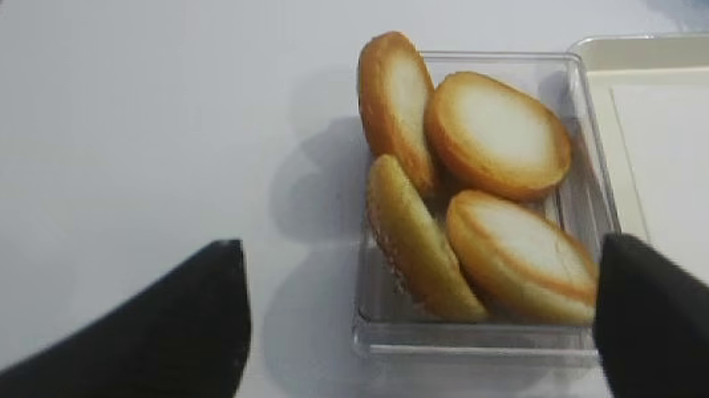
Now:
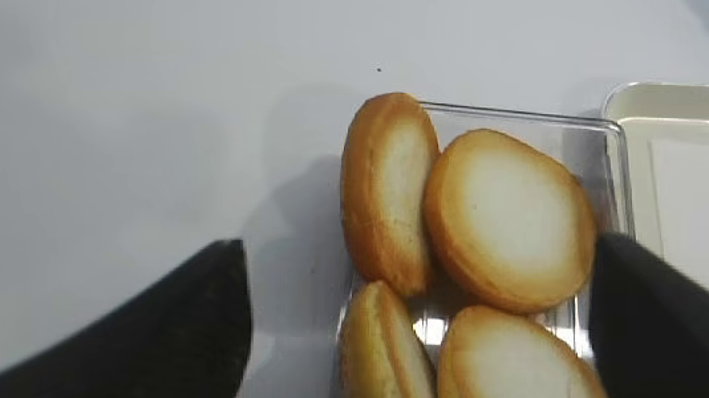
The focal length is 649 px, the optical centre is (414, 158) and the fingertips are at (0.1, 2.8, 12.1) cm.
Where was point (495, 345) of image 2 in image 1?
[492, 208]
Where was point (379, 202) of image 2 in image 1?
[388, 100]
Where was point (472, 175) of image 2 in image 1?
[462, 99]
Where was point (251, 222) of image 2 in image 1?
[285, 166]
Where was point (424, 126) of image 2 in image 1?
[420, 65]
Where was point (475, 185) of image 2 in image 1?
[466, 105]
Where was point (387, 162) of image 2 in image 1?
[393, 76]
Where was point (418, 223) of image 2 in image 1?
[422, 134]
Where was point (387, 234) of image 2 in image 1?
[396, 126]
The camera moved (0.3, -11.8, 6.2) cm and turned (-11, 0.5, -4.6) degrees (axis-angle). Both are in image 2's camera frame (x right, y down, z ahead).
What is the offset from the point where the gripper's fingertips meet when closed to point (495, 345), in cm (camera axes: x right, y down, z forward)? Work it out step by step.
Match in image 1: (492, 208)
Lens distortion: small
With the camera's turn undone = (492, 208) rotated by (11, -0.5, 4.6) degrees = (487, 89)
Parallax in y = 89 − 345 = -256 px
Pixels from centre = 89 − 158 = -69 px
Depth = (focal length × move down − pixels from centre × move ahead) ÷ parallax = (649 × (-11.8) − (-69) × 6.2) ÷ (-256) = (-7658.2 − (-427.8)) ÷ (-256) = -7230.4 ÷ (-256) = 28.2 cm
Right of the camera = (x − centre x) × depth ÷ focal length = (495 − 414) × 28.2 ÷ 649 = 3.5 cm
Down from the camera = (y − centre y) × depth ÷ focal length = (345 − 158) × 28.2 ÷ 649 = 8.1 cm
Offset = (right, down, depth) − fingertips = (3.5, 8.1, 28.2) − (0.1, 2.8, 12.1) = (3.4, 5.3, 16.1) cm
Between the fingers? no
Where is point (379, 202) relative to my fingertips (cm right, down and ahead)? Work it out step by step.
Match in image 1: (388, 100)
Lens distortion: small
With the camera's turn undone = (388, 100) rotated by (11, -0.5, 4.6) degrees = (391, -32)
Parallax in y = -32 − 202 = -234 px
Pixels from centre = -32 − 158 = -190 px
Depth = (focal length × move down − pixels from centre × move ahead) ÷ parallax = (649 × (-11.8) − (-190) × 6.2) ÷ (-234) = (-7658.2 − (-1178)) ÷ (-234) = -6480.2 ÷ (-234) = 27.7 cm
Right of the camera = (x − centre x) × depth ÷ focal length = (379 − 414) × 27.7 ÷ 649 = -1.5 cm
Down from the camera = (y − centre y) × depth ÷ focal length = (202 − 158) × 27.7 ÷ 649 = 1.9 cm
Offset = (right, down, depth) − fingertips = (-1.5, 1.9, 27.7) − (0.1, 2.8, 12.1) = (-1.6, -0.9, 15.6) cm
Between the fingers? no
